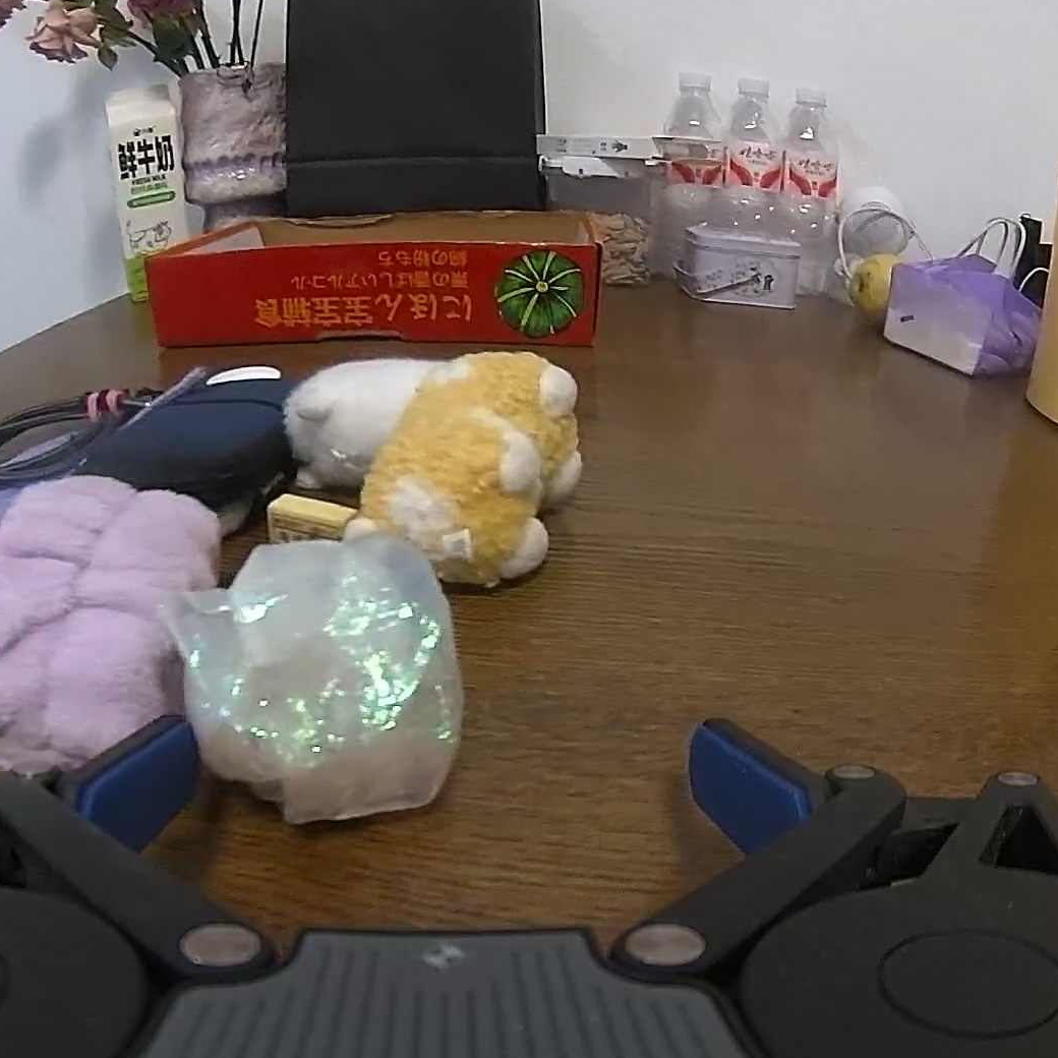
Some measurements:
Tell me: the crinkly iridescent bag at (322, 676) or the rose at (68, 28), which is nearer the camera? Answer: the crinkly iridescent bag
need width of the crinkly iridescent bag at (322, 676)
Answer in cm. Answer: 6 cm
